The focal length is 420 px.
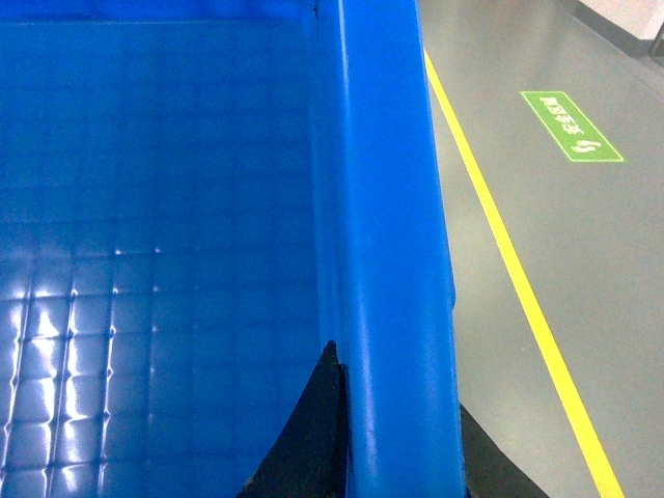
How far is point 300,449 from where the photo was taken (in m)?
0.062

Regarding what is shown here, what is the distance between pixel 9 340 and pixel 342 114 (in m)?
0.228

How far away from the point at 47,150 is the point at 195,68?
98 mm

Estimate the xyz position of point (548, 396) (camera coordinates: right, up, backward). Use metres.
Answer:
(0.594, -0.403, -1.185)

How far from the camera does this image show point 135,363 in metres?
0.209

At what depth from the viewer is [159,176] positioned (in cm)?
23.4

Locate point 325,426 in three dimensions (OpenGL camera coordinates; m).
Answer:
(-0.002, -0.026, -0.064)

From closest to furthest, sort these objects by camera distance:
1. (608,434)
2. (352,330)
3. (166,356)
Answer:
(352,330)
(166,356)
(608,434)

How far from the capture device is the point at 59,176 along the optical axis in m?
0.234

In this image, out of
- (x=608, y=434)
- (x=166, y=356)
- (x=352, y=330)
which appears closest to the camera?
(x=352, y=330)

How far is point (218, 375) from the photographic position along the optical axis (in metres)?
0.211

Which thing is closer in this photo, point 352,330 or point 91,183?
point 352,330

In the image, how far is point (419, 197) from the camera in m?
0.070

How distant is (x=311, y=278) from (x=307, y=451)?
0.554 ft

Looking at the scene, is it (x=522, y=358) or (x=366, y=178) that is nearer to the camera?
(x=366, y=178)

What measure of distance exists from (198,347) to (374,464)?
6.71 inches

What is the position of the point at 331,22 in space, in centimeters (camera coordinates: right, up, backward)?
(-0.2, 4.4, -7.7)

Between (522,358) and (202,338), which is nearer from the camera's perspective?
(202,338)

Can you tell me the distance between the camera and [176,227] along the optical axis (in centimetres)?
22.8

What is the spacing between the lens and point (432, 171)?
7.1cm

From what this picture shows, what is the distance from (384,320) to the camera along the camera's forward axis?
6.6cm

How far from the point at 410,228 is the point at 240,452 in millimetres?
180

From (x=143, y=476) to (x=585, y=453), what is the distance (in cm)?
129.0
